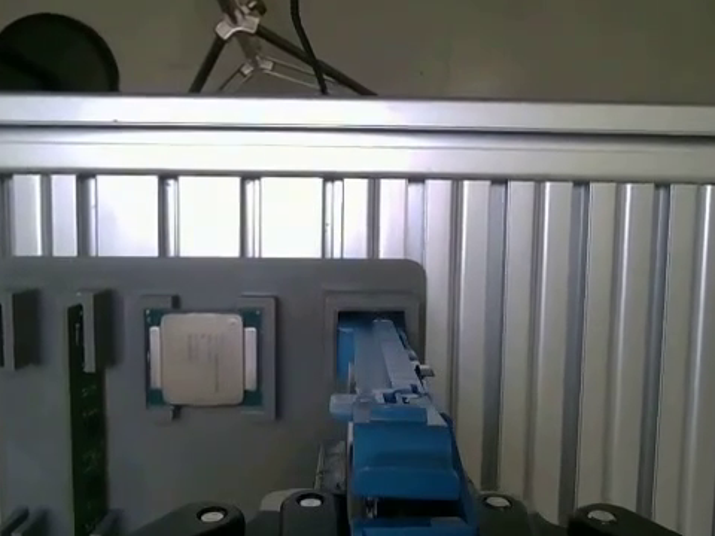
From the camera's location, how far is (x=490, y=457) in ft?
0.96

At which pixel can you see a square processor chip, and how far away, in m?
(204, 359), 0.262 m

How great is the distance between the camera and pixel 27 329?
258mm

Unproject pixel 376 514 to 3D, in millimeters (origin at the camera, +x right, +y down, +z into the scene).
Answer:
(4, 48, 113)

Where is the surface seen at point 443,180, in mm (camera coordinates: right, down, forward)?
(41, -42, 290)

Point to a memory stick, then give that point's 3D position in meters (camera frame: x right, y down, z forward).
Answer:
(87, 422), at (-0.124, 0.071, 0.263)

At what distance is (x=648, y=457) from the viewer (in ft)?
0.98

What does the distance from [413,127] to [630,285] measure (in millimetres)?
134

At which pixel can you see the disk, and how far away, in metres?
(389, 422), 0.130 metres

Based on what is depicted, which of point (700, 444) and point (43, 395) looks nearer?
point (43, 395)

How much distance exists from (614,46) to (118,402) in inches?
44.27

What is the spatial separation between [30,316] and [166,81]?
2.913 ft

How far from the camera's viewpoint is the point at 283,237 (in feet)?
0.93

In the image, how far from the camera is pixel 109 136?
0.28m

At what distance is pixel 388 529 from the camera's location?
104 millimetres

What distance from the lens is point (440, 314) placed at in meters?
0.29

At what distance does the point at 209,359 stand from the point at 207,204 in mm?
74

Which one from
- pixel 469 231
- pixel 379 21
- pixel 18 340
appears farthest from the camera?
pixel 379 21

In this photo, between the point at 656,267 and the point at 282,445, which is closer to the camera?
the point at 282,445

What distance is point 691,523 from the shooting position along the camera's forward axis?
30.0 centimetres
